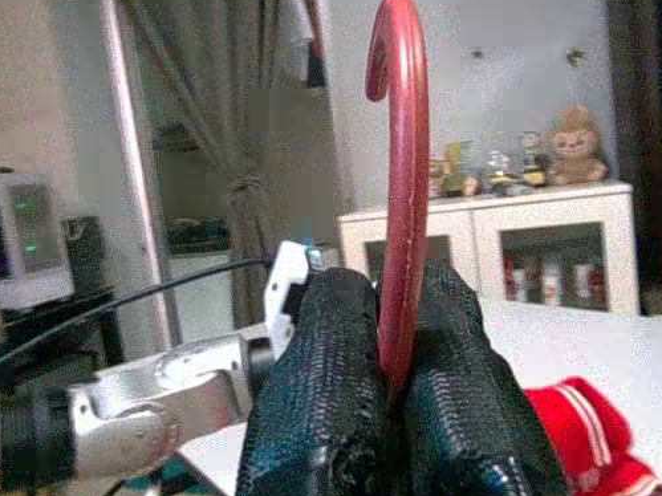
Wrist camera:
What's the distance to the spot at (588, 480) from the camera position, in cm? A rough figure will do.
39 cm
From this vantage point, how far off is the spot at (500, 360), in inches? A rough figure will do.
3 in
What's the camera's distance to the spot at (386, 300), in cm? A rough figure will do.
7 cm
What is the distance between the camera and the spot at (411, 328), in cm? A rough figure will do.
7 cm
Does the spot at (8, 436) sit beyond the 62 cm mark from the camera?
No
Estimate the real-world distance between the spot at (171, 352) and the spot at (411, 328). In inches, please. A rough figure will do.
12 in
